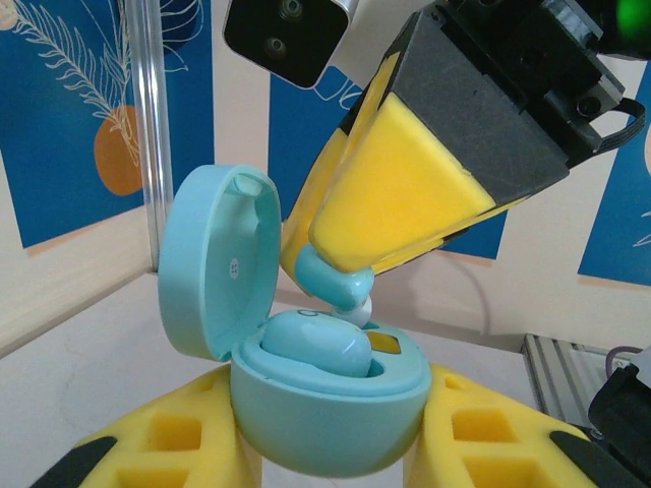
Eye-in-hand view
Between pixel (575, 325) and the teal earbud at (331, 286), the greater distance from the camera belongs to pixel (575, 325).
The charging case at (326, 417) lies at roughly 67 mm from the camera.
Seen from the camera, pixel (461, 361) lies at a depth of 603 mm.
Measured from the camera, pixel (84, 394) sits behind pixel (574, 449) by 429 mm.
